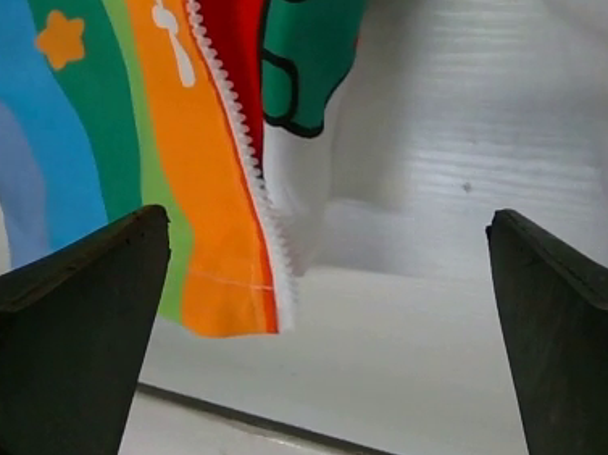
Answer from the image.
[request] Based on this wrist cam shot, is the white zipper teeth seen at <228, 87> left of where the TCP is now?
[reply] Yes
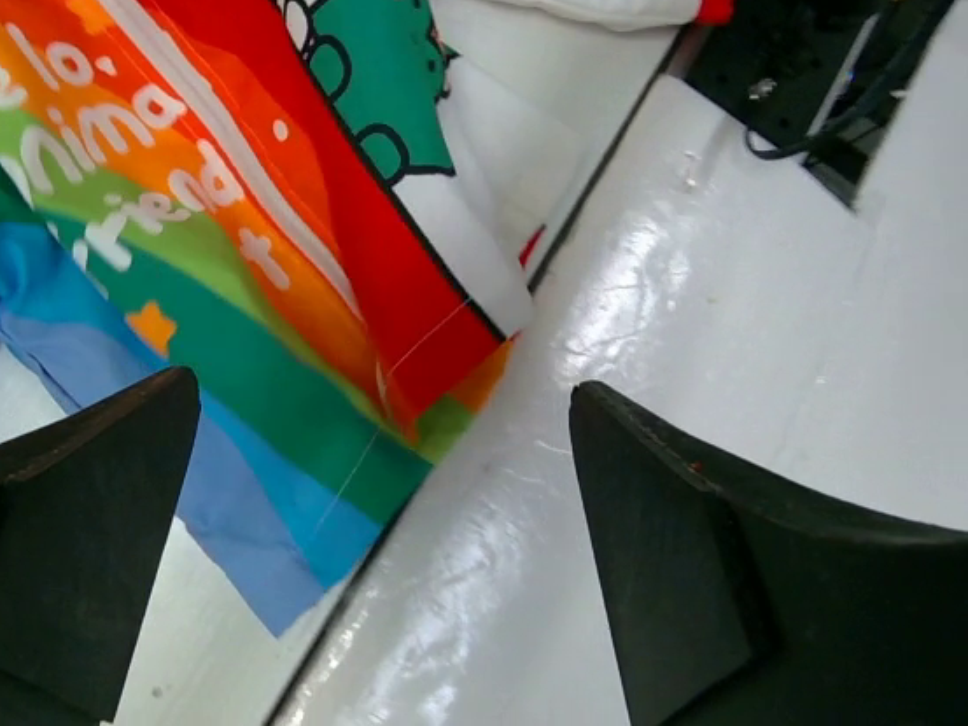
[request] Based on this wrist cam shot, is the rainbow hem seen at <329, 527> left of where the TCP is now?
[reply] Yes
